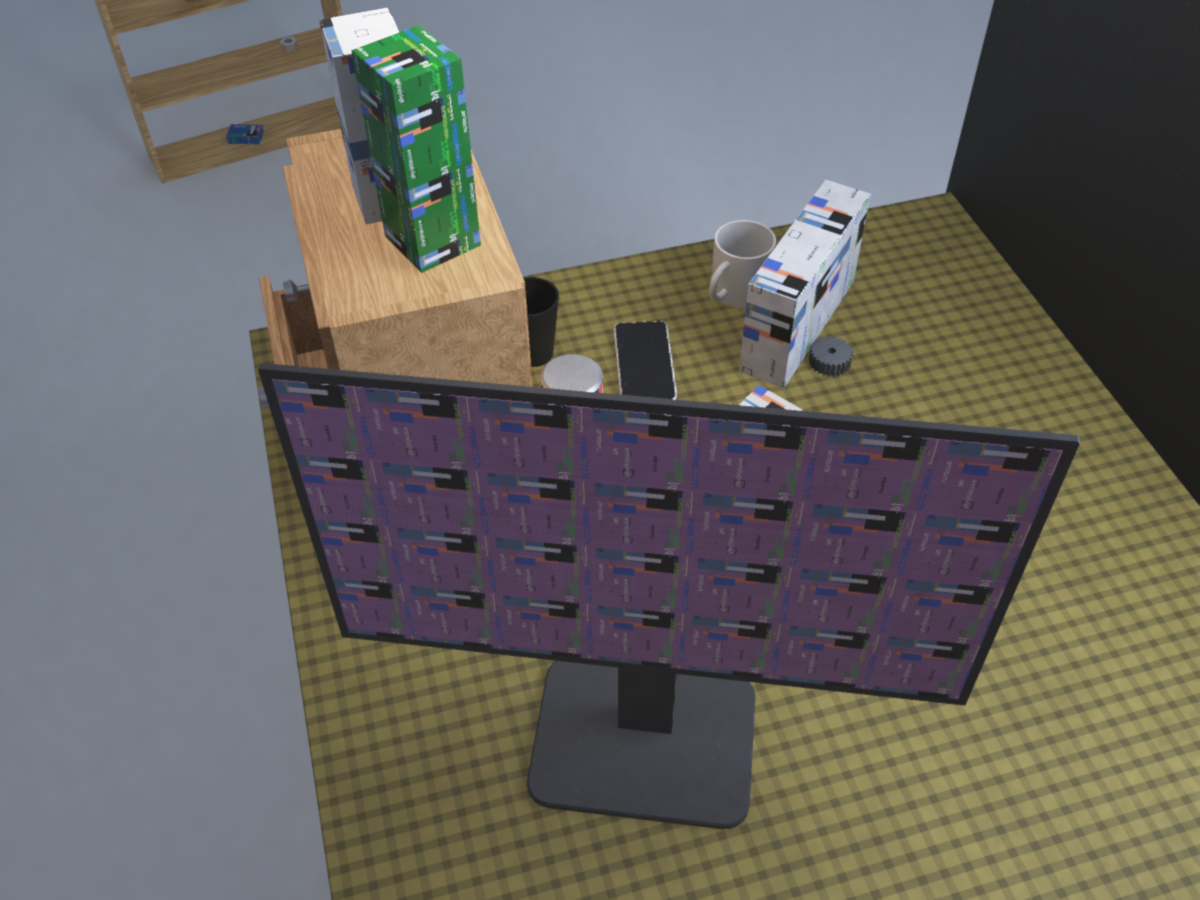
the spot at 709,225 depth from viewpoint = 311 centimetres
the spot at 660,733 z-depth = 123 centimetres
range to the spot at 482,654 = 130 centimetres
